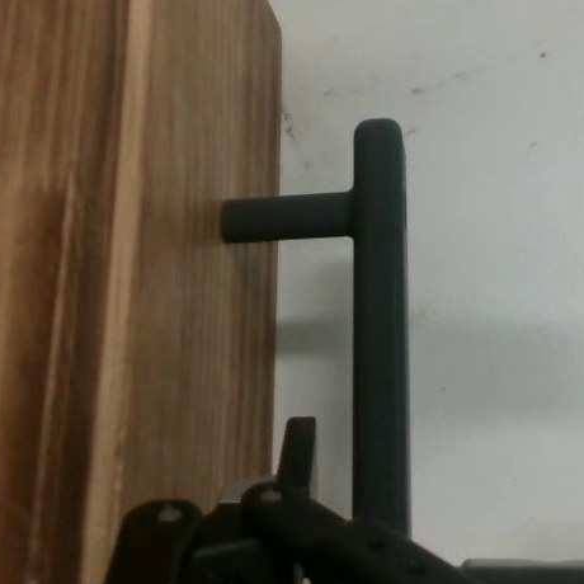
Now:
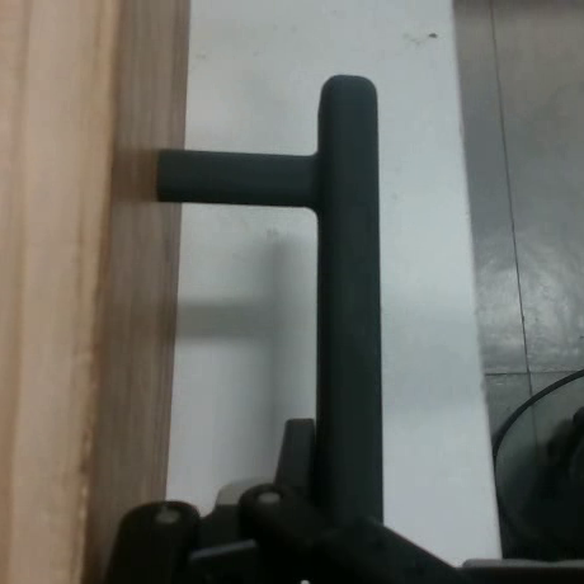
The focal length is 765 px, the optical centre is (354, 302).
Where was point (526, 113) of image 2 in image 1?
out of view
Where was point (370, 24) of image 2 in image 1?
out of view
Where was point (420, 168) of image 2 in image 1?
out of view
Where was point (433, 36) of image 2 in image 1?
out of view
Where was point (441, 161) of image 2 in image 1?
out of view
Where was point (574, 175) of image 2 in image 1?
out of view
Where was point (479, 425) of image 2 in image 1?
out of view
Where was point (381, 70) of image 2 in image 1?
out of view
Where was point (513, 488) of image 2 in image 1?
out of view
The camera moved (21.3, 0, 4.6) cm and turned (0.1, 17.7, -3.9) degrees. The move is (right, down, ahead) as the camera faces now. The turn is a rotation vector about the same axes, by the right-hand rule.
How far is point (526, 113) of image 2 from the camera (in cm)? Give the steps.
Match in image 1: out of view, so can't triangulate
Depth ≈ 104.2 cm
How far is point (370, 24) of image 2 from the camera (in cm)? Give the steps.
Match in image 1: out of view, so can't triangulate
Depth ≈ 28.8 cm
